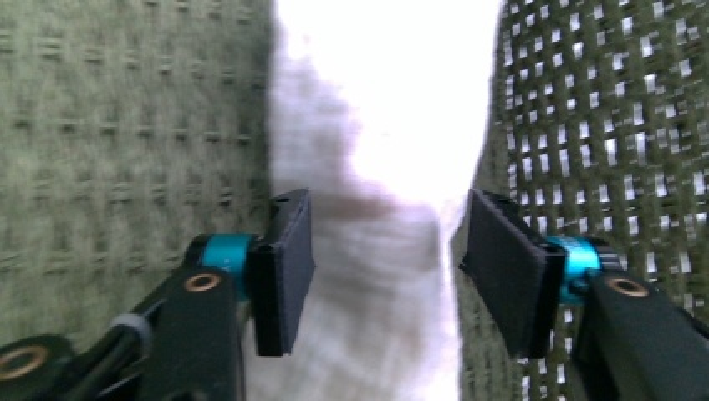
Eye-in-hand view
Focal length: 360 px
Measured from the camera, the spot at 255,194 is 134 mm away.
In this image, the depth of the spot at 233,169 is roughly 132 mm.
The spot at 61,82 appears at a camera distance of 113 mm.
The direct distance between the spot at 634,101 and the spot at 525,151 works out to 49 mm.
